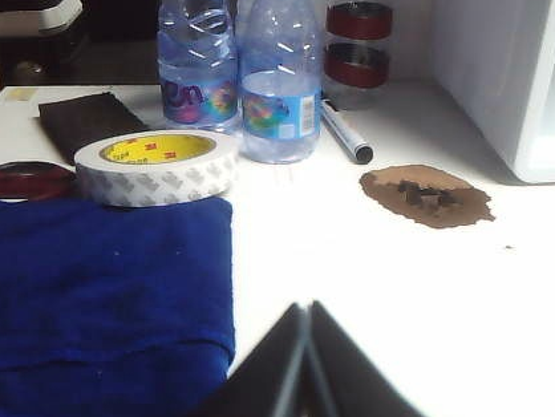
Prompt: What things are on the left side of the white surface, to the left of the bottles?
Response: Blue cloth, roll of tape, dark block, dark red object

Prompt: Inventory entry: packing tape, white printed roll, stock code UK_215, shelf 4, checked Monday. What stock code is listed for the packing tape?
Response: The stock code for the packing tape is UK_215.

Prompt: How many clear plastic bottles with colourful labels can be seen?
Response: Two bottles

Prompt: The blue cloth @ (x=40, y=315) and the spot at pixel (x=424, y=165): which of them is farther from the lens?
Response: spot at pixel (x=424, y=165)

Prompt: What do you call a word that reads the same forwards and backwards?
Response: A palindrome

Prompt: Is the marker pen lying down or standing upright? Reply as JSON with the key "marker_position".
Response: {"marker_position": "lying down"}

